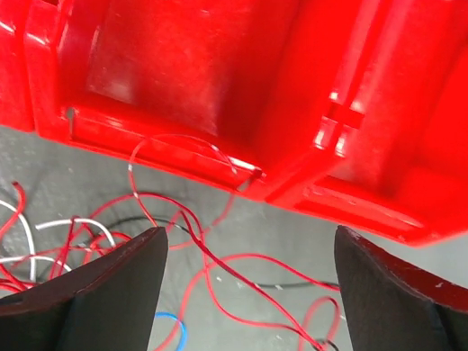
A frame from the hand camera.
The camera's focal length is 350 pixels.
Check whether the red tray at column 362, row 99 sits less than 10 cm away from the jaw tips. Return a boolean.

True

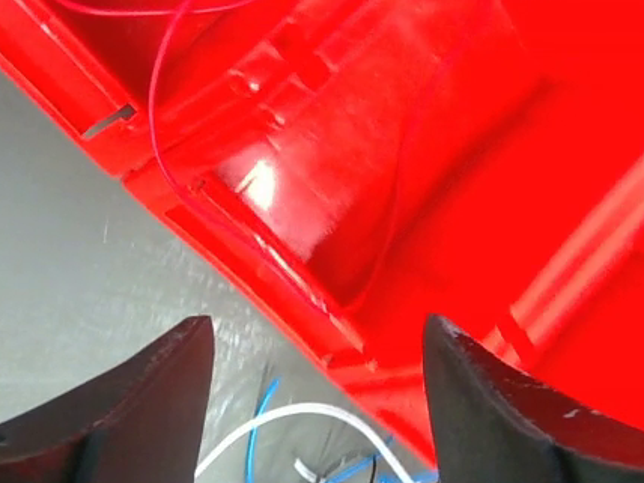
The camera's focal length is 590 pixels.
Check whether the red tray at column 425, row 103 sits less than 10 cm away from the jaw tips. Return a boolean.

False

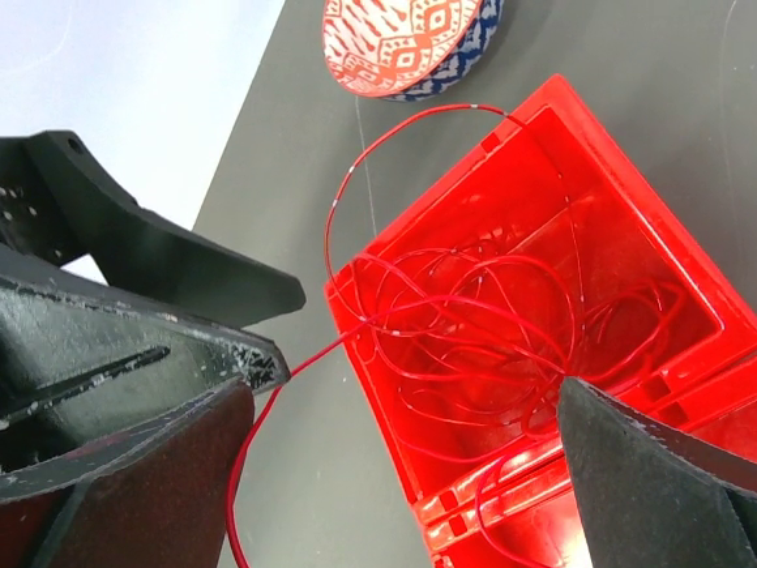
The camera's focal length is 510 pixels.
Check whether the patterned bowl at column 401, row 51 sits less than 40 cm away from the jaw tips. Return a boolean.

True

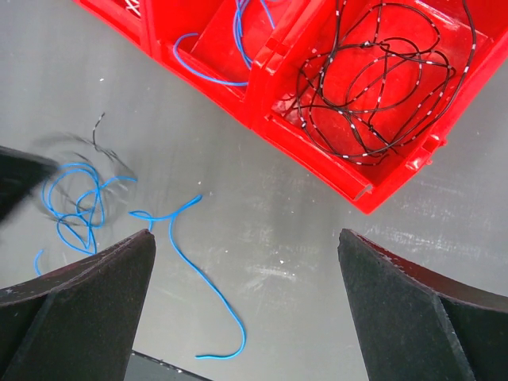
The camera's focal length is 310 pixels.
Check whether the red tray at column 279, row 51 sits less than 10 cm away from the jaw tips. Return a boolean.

False

